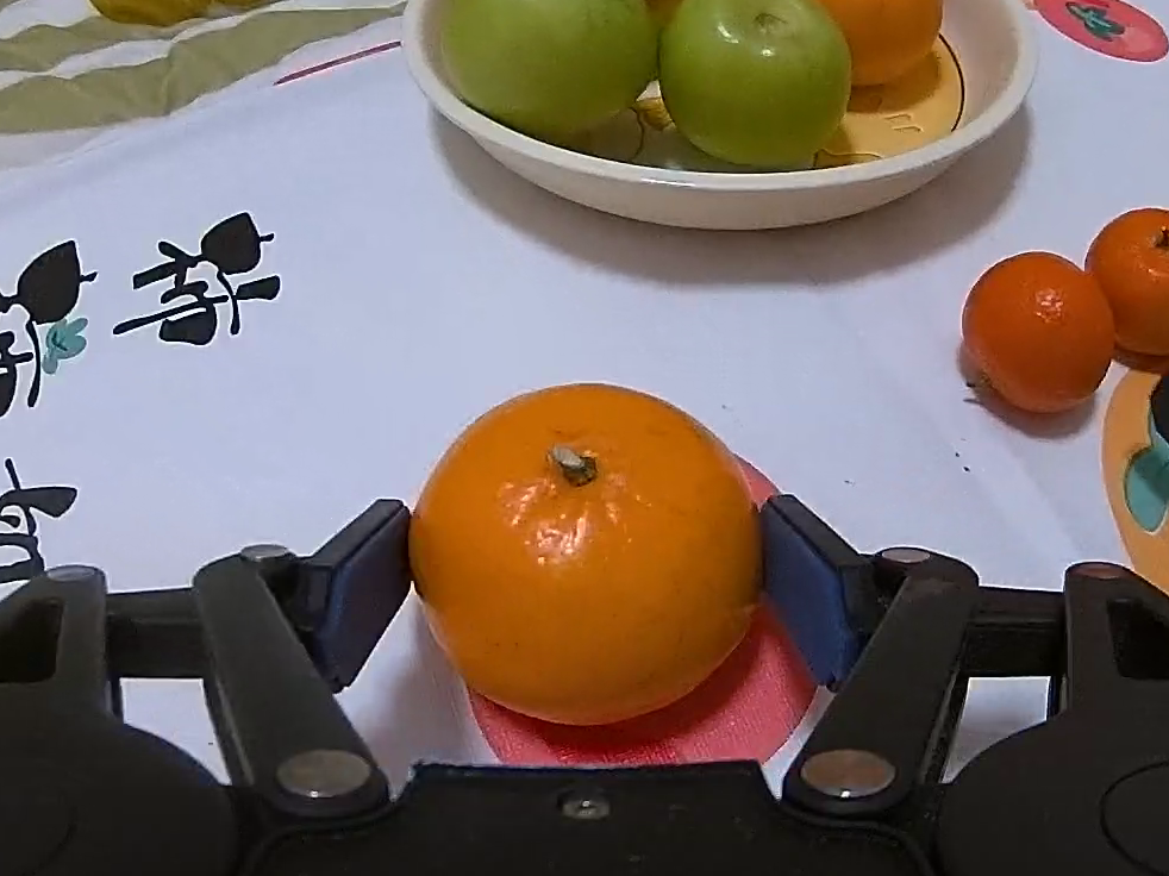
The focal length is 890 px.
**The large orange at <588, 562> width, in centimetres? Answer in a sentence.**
The large orange at <588, 562> has a width of 5.3 cm.

